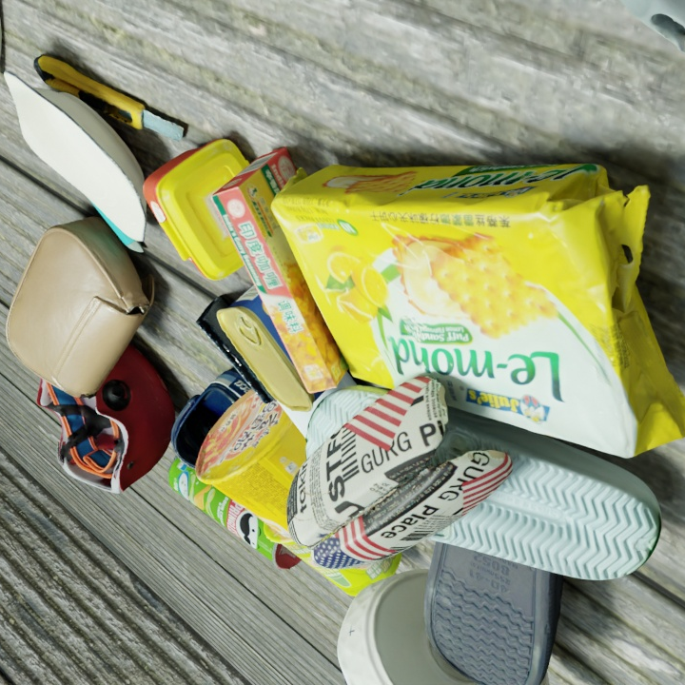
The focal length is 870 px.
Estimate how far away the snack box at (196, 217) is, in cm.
67.4
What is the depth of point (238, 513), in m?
1.164
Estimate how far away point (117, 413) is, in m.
1.100
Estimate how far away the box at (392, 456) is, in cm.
56.7
